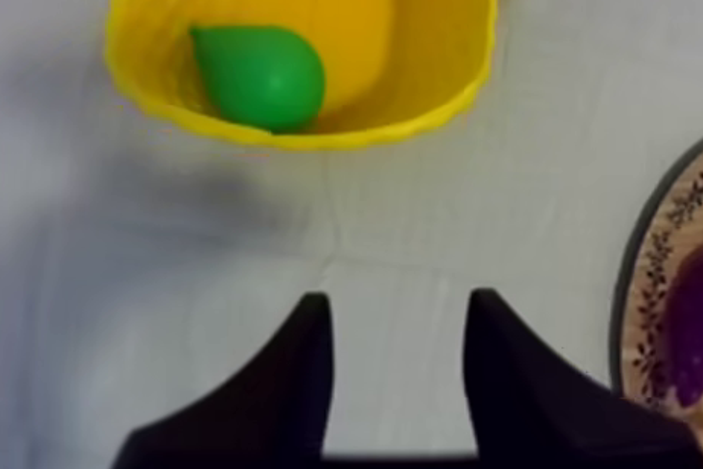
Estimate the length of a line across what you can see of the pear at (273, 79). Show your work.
True span ≈ 7.4 cm
Edge pixels: (203, 79), (323, 79)
Span in the image = 323 − 203 = 120 px
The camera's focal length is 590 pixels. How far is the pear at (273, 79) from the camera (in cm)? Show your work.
Distance from the camera = focal length × true span / span in the image = 590 × 7.4 / 120 = 36.4 cm
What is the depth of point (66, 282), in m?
0.357
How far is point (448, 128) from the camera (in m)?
0.389
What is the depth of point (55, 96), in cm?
35.8
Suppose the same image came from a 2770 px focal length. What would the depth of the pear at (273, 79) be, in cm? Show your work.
Distance from the camera = focal length × true span / span in the image = 2770 × 7.4 / 120 = 170.8 cm
